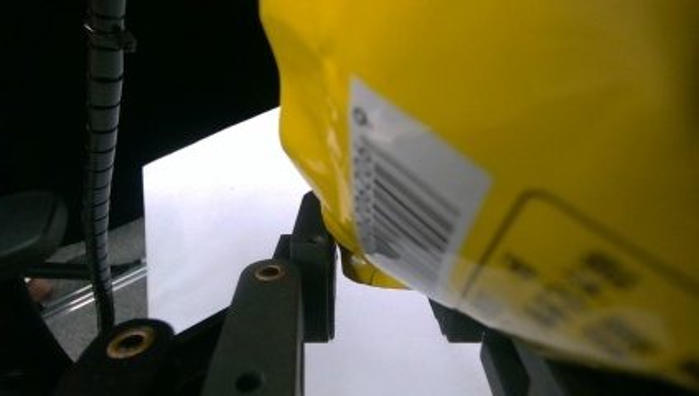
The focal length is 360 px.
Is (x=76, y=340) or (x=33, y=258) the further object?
(x=76, y=340)

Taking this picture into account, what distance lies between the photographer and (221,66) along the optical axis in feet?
2.728

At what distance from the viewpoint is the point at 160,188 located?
1.226 feet

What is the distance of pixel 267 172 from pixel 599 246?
1.082 ft

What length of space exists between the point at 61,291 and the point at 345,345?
1.524 m

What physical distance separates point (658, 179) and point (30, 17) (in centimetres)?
99.7

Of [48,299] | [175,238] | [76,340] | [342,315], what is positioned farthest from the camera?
[48,299]

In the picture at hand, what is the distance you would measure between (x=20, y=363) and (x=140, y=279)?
98.2cm

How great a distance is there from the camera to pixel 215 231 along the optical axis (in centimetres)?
31.0

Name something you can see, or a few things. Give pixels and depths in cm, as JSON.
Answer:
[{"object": "yellow packet", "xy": [510, 149], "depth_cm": 4.2}]

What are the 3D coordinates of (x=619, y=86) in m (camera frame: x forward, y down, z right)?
(0.035, -0.011, 0.026)

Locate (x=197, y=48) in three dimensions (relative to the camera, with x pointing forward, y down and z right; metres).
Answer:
(0.790, -0.334, -0.335)

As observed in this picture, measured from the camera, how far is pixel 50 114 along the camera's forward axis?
796 millimetres

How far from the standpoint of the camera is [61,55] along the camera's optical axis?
0.745 metres

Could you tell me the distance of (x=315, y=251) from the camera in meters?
0.085

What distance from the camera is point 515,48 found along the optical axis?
3.8cm

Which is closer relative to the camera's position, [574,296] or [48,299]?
[574,296]

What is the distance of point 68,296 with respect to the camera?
4.177ft
